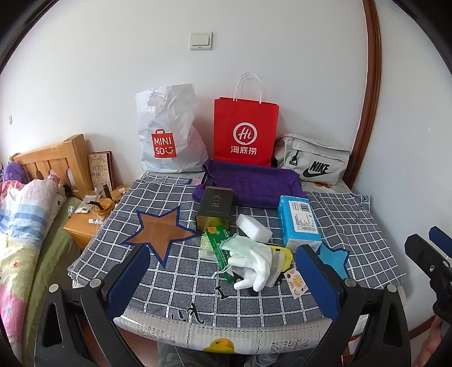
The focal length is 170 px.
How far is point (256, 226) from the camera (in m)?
0.369
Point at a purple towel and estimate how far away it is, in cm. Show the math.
Position in the image: (258, 186)
Opposite edges: (204, 181), (301, 189)
Span in pixels = sqrt((301 - 204)^2 + (189 - 181)^2) = 97 px
Actual span ≈ 33.7 cm
Depth = focal length * actual span / span in pixels = 170 * 33.7 / 97 = 59.1 cm
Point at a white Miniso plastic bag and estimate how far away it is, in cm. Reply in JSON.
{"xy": [171, 143], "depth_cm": 53.1}
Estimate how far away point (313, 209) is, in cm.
51.6
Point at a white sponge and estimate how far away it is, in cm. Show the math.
Position in the image: (254, 229)
Opposite edges: (237, 217), (268, 240)
Span in pixels = sqrt((268 - 237)^2 + (240 - 217)^2) = 39 px
Actual span ≈ 9.1 cm
Depth = focal length * actual span / span in pixels = 170 * 9.1 / 39 = 39.7 cm
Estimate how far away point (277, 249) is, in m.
0.359
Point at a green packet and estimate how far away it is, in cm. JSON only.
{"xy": [217, 235], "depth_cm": 36.3}
